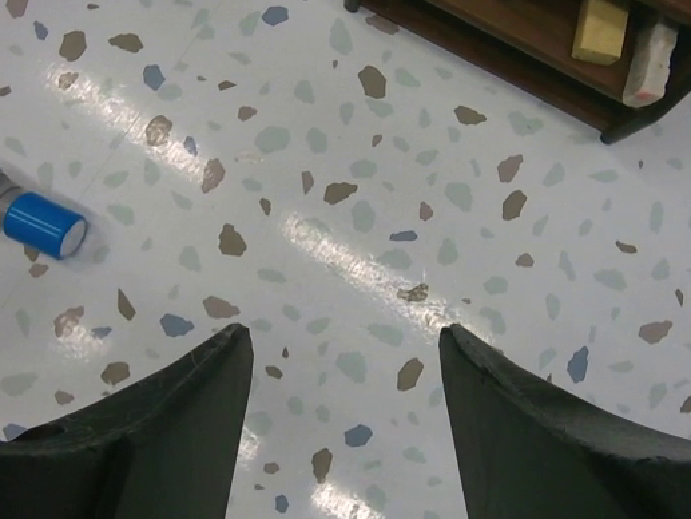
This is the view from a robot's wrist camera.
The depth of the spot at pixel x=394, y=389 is 30.3 centimetres.
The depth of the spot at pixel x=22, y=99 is 30.4 centimetres.
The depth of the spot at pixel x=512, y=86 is 32.6 centimetres.
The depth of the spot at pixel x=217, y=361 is 11.3 centimetres.
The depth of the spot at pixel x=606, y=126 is 32.0 centimetres.
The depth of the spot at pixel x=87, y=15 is 31.2 centimetres.
